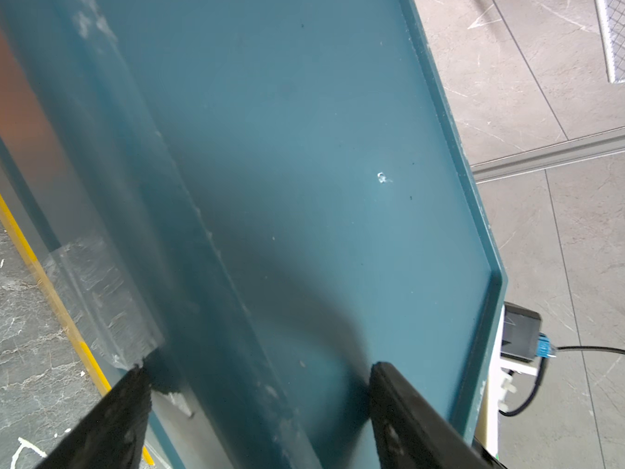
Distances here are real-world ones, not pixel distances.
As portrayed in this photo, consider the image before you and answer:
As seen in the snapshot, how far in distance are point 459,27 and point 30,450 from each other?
1.884 feet

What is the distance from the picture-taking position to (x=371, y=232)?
113mm

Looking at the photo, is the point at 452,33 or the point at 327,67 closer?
the point at 327,67

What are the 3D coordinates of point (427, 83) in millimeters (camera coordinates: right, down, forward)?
(57, -73, 167)

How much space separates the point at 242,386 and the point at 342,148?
0.238 feet

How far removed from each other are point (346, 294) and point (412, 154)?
0.076 meters

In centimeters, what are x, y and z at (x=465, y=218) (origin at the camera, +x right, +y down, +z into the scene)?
(7.9, -0.9, 18.3)

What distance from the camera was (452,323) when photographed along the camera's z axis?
156 millimetres

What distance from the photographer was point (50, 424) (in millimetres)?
197

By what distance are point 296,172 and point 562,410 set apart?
840 mm

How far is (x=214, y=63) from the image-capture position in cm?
6.6

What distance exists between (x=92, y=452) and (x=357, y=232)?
0.086 meters

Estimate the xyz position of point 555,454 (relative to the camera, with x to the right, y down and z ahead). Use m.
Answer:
(0.443, 0.382, 0.705)

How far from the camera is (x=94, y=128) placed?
0.046m

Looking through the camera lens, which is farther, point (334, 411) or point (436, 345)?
point (436, 345)

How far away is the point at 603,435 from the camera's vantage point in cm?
67.0

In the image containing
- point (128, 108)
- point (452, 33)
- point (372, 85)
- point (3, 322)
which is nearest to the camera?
point (128, 108)

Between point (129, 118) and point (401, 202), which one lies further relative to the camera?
point (401, 202)

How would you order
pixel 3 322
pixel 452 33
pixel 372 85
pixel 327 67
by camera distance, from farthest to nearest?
pixel 452 33, pixel 3 322, pixel 372 85, pixel 327 67

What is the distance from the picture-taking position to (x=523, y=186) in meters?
0.776

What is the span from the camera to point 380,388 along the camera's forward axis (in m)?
0.093

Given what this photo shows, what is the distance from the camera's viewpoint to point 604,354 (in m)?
0.680

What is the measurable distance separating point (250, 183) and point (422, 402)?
0.065 m
